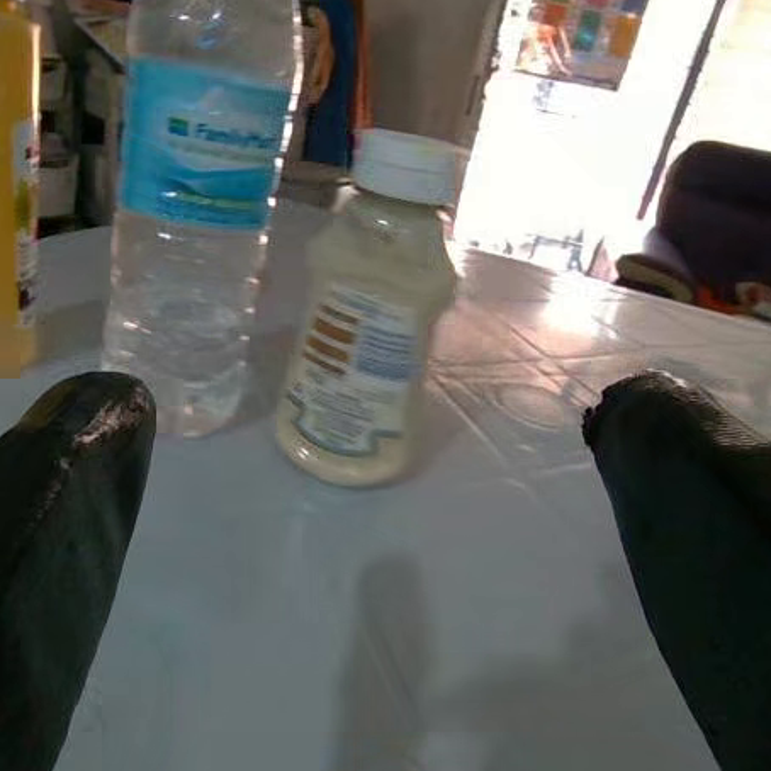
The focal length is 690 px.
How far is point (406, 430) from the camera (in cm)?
27.7
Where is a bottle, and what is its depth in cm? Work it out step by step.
Pixel: (211, 34)
Opposite edges: (120, 194), (271, 206)
Apparent span = √((271 − 120)² + (206 − 194)²) = 151 px
Physical span ≈ 5.7 cm
Distance from the camera = focal length × physical span ÷ apparent span = 690 × 5.7 ÷ 151 = 26.0 cm
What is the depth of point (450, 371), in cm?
43.1
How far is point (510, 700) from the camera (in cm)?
20.1
